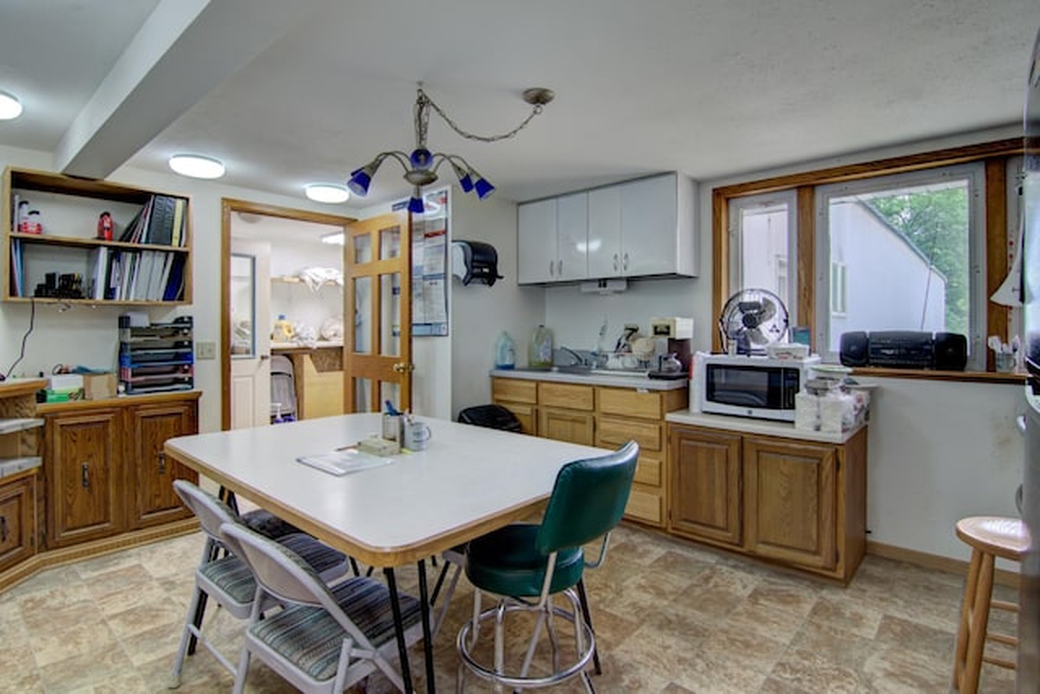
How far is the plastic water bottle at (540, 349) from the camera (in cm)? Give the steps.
Edge pixels: (542, 324), (538, 368)
Real span ≈ 35.0 cm
Span in pixels = sqrt((542 - 538)^2 + (368 - 324)^2) = 44 px
Focal length ≈ 550 px
Distance from the camera = focal length * real span / span in pixels = 550 * 35.0 / 44 = 437.5 cm
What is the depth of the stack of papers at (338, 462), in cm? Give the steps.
Edge pixels: (297, 460), (391, 459)
Real span ≈ 33.9 cm
Span in pixels = sqrt((391 - 297)^2 + (460 - 459)^2) = 94 px
Distance from the camera = focal length * real span / span in pixels = 550 * 33.9 / 94 = 198.4 cm
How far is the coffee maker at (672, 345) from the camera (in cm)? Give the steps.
Edge pixels: (672, 316), (672, 373)
Real span ≈ 36.5 cm
Span in pixels = 373 - 316 = 57 px
Distance from the camera = focal length * real span / span in pixels = 550 * 36.5 / 57 = 352.2 cm
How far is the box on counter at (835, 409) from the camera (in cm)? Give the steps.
Edge pixels: (794, 410), (866, 413)
Real span ≈ 34.8 cm
Span in pixels = sqrt((866 - 794)^2 + (413 - 410)^2) = 72 px
Distance from the camera = focal length * real span / span in pixels = 550 * 34.8 / 72 = 265.8 cm
